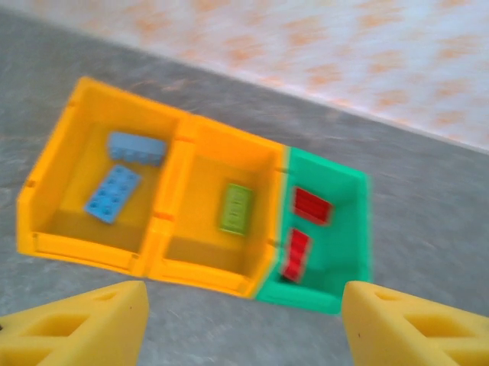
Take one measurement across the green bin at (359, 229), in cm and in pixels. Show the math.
True span ≈ 18.4 cm
Edges: (308, 308), (342, 165)
Apparent span = √((342 − 308)² + (308 − 165)²) = 147 px
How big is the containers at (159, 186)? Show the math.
True span ≈ 36.8 cm
Edges: (36, 162), (369, 228)
Apparent span = √((369 − 36)² + (228 − 162)²) = 339 px
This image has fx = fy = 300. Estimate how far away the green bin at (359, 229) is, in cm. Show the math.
Distance = focal length × true span / apparent span = 300 × 18.4 / 147 = 37.6 cm
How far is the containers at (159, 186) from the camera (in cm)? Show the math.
Distance = focal length × true span / apparent span = 300 × 36.8 / 339 = 32.6 cm
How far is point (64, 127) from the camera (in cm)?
28.8
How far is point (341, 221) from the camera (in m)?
0.408
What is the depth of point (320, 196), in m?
0.437
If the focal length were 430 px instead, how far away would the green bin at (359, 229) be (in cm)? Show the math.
Distance = focal length × true span / apparent span = 430 × 18.4 / 147 = 53.8 cm
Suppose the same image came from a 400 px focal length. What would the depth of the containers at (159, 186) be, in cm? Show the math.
Distance = focal length × true span / apparent span = 400 × 36.8 / 339 = 43.4 cm
